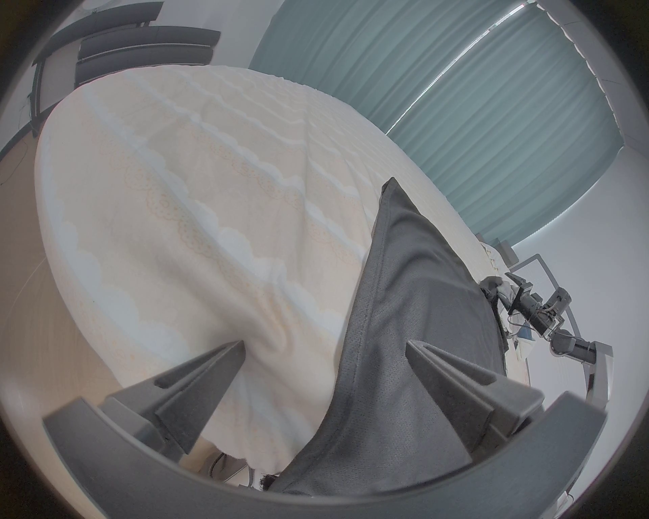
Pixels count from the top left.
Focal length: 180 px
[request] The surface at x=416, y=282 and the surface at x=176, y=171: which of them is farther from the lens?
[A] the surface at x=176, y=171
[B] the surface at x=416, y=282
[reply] B
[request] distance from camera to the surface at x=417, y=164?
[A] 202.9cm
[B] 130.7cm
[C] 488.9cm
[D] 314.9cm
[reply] B
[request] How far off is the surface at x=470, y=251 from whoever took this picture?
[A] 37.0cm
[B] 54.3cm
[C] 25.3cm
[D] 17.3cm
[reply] B
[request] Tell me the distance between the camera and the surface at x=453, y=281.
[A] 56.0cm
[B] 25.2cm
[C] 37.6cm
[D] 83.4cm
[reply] B
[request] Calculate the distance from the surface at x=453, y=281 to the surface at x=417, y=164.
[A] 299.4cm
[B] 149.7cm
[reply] B
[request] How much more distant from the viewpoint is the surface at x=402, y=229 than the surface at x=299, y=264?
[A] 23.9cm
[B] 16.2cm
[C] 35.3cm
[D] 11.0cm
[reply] D
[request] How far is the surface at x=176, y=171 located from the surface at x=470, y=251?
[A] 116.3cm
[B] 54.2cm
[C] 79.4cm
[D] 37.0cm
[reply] C
